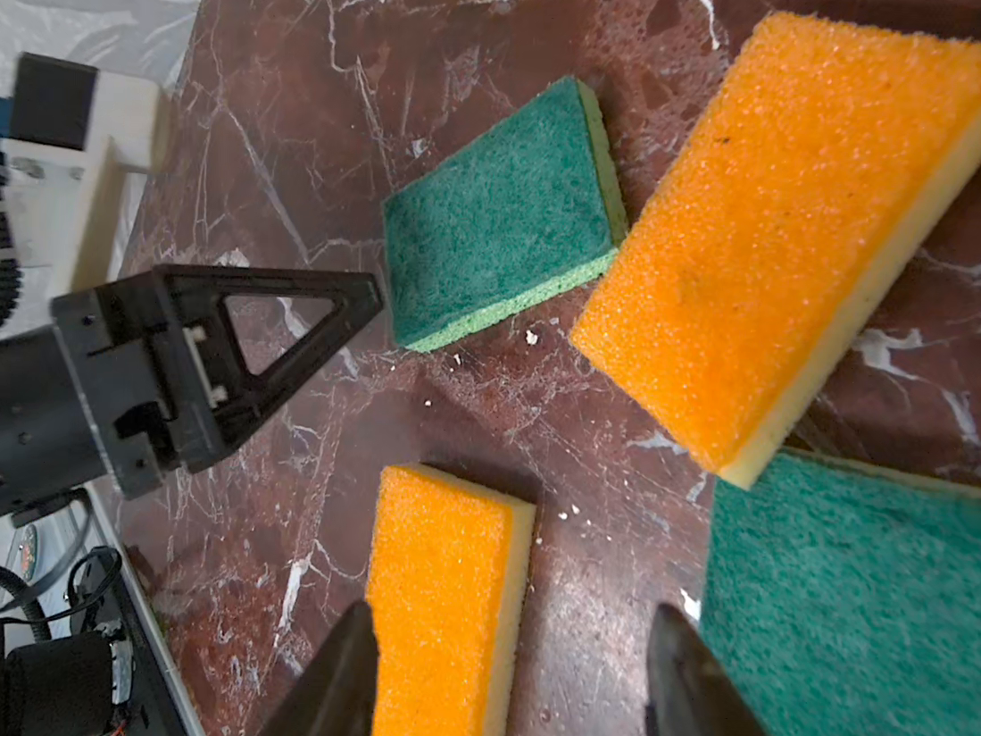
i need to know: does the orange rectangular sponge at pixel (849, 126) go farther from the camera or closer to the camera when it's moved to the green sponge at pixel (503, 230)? farther
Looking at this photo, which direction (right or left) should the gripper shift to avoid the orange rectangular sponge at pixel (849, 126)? left
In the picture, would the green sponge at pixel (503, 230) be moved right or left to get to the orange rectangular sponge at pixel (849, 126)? right
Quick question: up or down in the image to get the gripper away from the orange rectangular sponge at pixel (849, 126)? down
